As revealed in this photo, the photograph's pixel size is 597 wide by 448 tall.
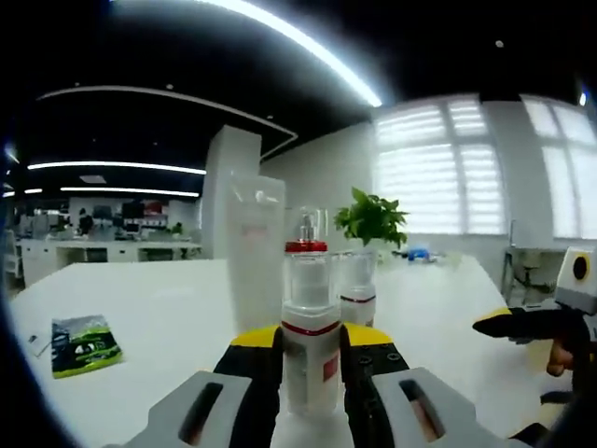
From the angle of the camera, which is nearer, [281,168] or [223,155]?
[223,155]

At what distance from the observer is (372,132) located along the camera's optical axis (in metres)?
2.343

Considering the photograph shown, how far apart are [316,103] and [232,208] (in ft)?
9.751

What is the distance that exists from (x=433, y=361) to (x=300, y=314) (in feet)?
0.620

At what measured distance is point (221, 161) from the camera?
247.4 centimetres

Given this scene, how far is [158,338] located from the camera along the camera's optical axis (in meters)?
0.177

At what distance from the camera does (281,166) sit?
11.818 feet

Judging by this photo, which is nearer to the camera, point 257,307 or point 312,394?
point 312,394

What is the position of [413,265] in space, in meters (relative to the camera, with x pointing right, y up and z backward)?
(0.520, -0.143, -0.865)

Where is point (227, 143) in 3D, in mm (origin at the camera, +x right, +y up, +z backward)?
(-1189, 1371, -2510)

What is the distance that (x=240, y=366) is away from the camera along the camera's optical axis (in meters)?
0.064

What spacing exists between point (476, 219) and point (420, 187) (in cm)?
77.5

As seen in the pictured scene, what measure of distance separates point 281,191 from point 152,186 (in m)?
5.858

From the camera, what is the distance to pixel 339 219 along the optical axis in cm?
102.9

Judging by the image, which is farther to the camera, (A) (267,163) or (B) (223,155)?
(A) (267,163)

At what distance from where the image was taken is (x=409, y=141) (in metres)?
2.024

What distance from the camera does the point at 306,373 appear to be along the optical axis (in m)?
0.091

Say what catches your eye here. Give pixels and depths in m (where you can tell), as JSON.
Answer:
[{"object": "white bench", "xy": [167, 317], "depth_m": 0.243}, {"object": "green packet", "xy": [84, 344]}, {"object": "tall white tube", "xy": [256, 251], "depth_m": 0.146}, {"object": "upright clear-capped bottle", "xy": [310, 346]}]
